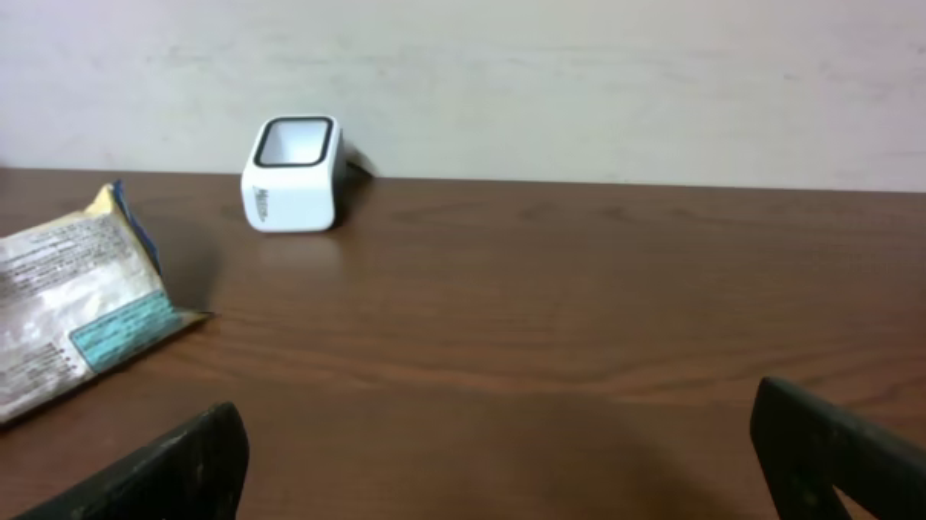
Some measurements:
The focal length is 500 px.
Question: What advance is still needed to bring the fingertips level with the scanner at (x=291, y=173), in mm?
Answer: 389 mm.

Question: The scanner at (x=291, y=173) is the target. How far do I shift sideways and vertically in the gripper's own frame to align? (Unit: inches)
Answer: 7.4 in left, 2.1 in down.

